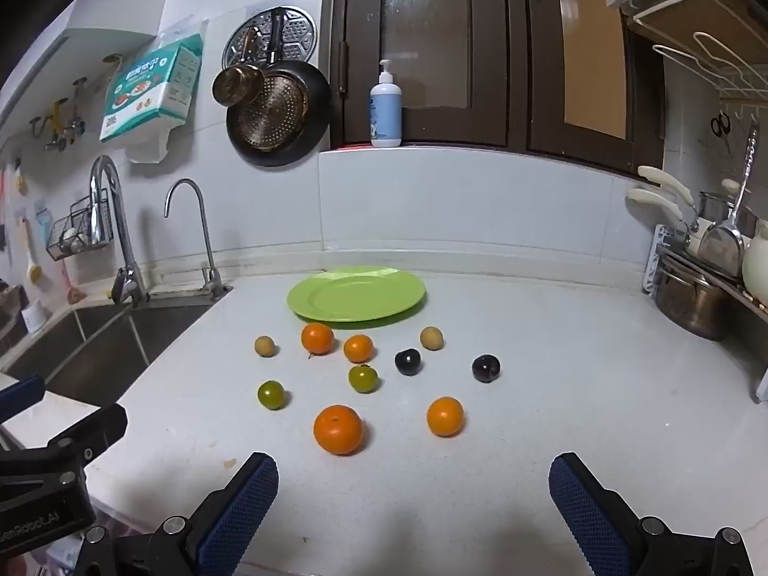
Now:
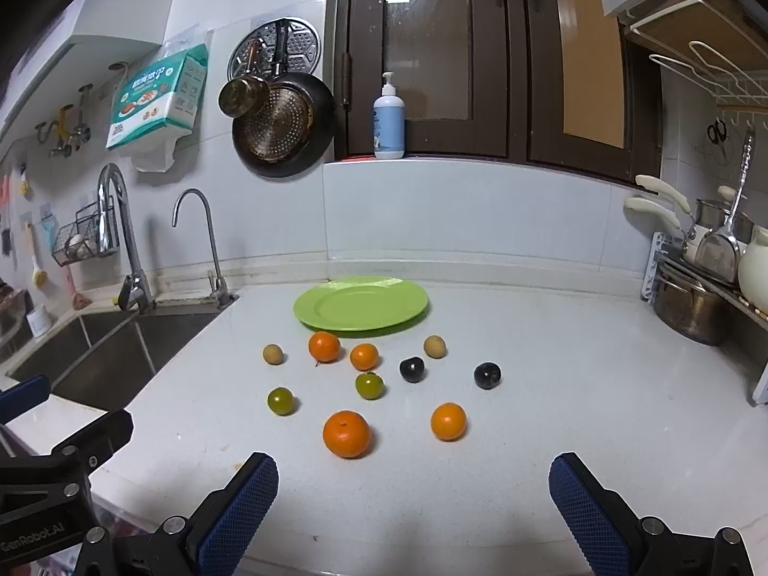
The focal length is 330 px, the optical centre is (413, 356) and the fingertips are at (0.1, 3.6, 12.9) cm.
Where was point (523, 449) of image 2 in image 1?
[523, 446]
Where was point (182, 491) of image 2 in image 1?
[172, 490]
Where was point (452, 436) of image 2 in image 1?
[449, 431]
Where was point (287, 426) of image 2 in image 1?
[277, 421]
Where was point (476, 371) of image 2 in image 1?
[474, 364]
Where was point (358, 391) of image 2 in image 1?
[352, 384]
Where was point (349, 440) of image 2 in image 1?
[341, 436]
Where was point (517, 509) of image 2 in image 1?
[517, 510]
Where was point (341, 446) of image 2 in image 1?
[333, 442]
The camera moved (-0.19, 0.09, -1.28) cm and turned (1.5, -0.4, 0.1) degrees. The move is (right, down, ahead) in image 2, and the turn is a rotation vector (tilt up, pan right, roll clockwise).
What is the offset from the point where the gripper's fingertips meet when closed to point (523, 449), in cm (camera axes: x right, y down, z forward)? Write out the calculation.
Same point in image 1: (523, 446)
Lens distortion: small
With the camera's turn undone = (523, 446) rotated by (-1.5, 0.4, -0.1) degrees = (527, 455)
Shift in y = 455 - 449 = 6 px, too small to triangulate
Estimated depth ~ 27.9 cm
Right of the camera ~ 10.0 cm
Down from the camera ~ 8.5 cm
Offset = (right, down, depth) - fingertips = (10.0, 8.5, 27.9) - (0.1, 3.6, 12.9) = (9.9, 4.9, 15.0) cm
Would the fingertips close on that exact spot? no
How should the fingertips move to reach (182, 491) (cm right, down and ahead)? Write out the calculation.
Same point in image 1: (172, 490)
Lens distortion: too large to triangulate
Estimated depth ~ 22.1 cm
Right of the camera ~ -20.5 cm
Down from the camera ~ 12.0 cm
Offset = (right, down, depth) - fingertips = (-20.5, 12.0, 22.1) - (0.1, 3.6, 12.9) = (-20.6, 8.4, 9.2) cm
Would the fingertips close on that exact spot? no
